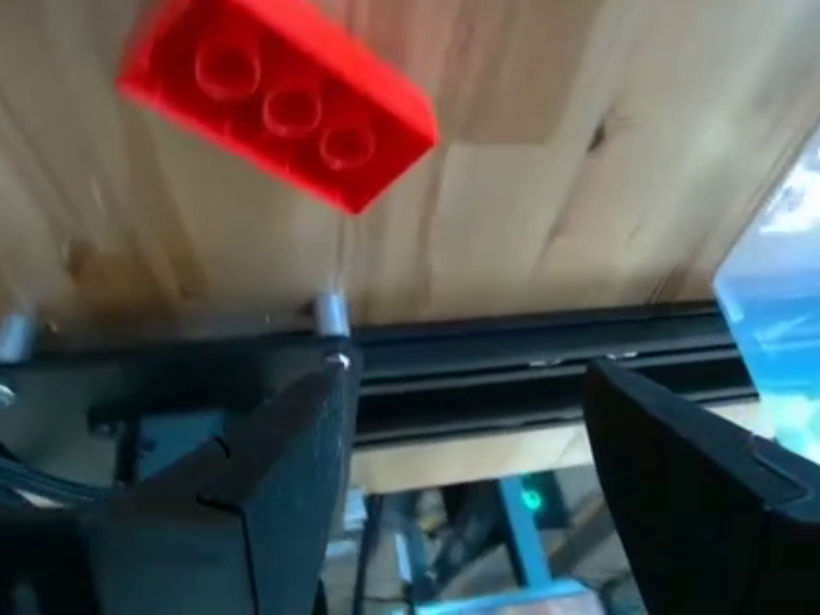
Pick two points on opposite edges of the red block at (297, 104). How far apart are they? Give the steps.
True span ≈ 6.2 cm
Edges: (161, 5), (398, 177)
Apparent span = √((398 - 161)² + (177 - 5)²) = 293 px
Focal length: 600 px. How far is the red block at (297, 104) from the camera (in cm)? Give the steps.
Distance from the camera = focal length × true span / apparent span = 600 × 6.2 / 293 = 12.7 cm
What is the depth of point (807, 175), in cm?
22.4
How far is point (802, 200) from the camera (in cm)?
23.6
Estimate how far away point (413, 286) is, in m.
0.231
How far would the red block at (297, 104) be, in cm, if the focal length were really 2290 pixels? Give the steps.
Distance from the camera = focal length × true span / apparent span = 2290 × 6.2 / 293 = 48.5 cm
